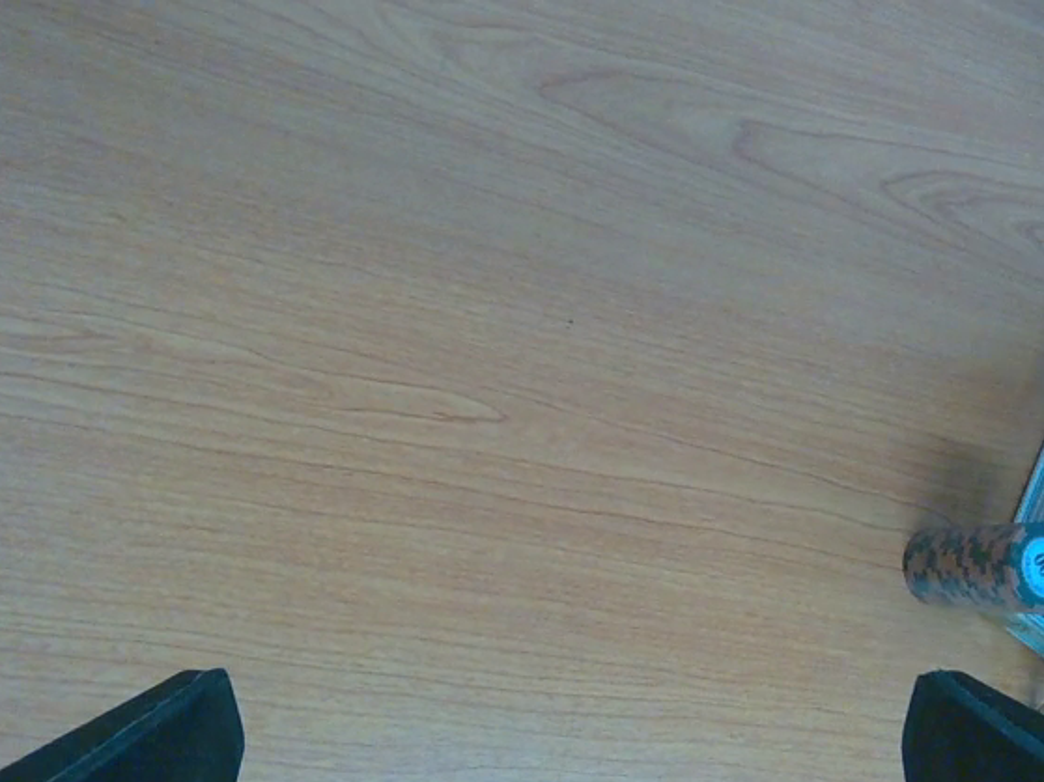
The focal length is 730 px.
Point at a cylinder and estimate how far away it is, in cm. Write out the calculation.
Location: (1018, 568)
Edge pixels: (992, 527), (992, 611)
Apparent span = 611 − 527 = 84 px
True span ≈ 3.7 cm
Distance = focal length × true span / apparent span = 730 × 3.7 / 84 = 32.2 cm
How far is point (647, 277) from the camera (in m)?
0.36
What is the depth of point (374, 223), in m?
0.32
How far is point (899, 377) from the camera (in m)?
0.39
